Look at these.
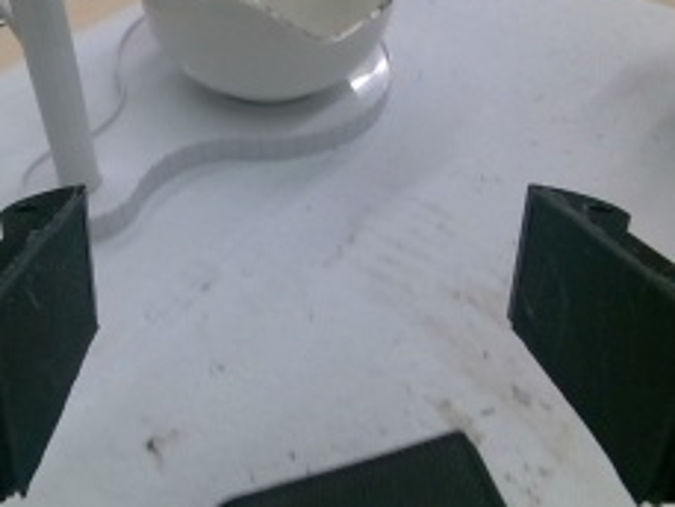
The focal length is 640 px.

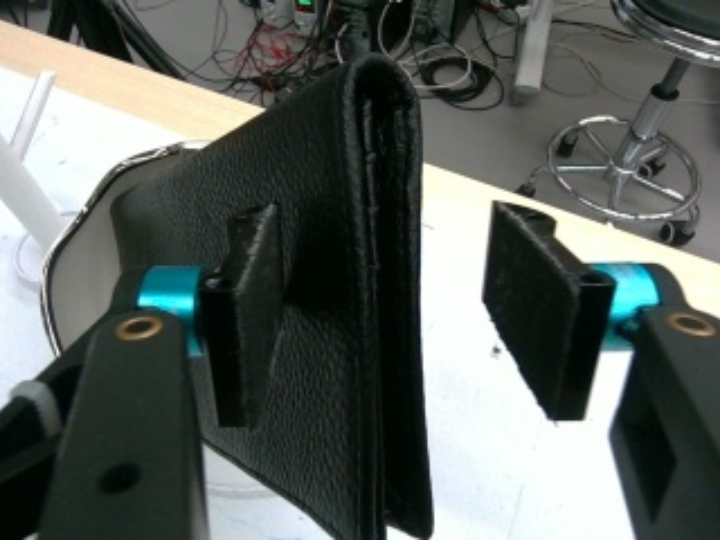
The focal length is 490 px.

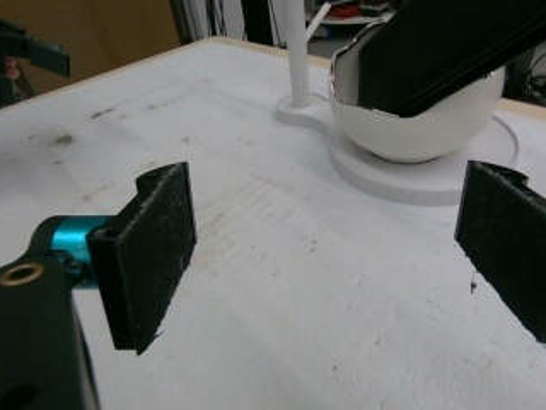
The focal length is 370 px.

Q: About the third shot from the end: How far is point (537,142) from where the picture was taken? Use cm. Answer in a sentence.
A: From the lens, point (537,142) is about 37.8 cm away.
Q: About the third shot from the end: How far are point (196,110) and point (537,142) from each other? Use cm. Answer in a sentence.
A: The real-world distance between point (196,110) and point (537,142) is approximately 19.3 cm.
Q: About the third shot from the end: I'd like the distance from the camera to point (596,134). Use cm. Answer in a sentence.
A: From where the picture was taken, point (596,134) is about 39.0 cm away.
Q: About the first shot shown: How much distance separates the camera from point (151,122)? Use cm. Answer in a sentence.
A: Point (151,122) sits 33.0 cm from the camera.
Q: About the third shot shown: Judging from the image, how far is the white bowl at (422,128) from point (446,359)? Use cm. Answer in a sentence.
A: The distance separating the white bowl at (422,128) and point (446,359) is roughly 15.1 cm.
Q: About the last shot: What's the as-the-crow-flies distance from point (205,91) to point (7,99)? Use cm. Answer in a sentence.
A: Taking depth into account, point (205,91) and point (7,99) are 25.4 cm apart.
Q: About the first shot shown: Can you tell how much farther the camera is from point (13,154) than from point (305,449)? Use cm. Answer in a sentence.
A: The front-to-back separation from point (305,449) back to point (13,154) is 7.9 cm.
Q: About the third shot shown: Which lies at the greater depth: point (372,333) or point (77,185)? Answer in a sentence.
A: Of point (372,333) and point (77,185), the one sitting further away is point (77,185).
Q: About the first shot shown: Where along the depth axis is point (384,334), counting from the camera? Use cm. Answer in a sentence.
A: The camera depth at point (384,334) is 27.8 cm.
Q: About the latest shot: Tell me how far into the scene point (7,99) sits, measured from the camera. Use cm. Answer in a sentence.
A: Point (7,99) has a depth from the camera of 30.8 cm.
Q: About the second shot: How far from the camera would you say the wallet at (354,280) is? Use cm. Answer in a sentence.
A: Measured from the camera, the wallet at (354,280) is 11.0 cm away.
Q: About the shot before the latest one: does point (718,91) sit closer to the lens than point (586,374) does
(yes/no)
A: No
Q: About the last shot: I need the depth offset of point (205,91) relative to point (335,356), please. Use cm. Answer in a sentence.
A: Seen from the camera, point (205,91) lies further off than point (335,356) by about 32.0 cm.
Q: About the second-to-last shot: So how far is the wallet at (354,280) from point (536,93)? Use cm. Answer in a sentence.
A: distance from the wallet at (354,280) to point (536,93) is roughly 140.3 cm
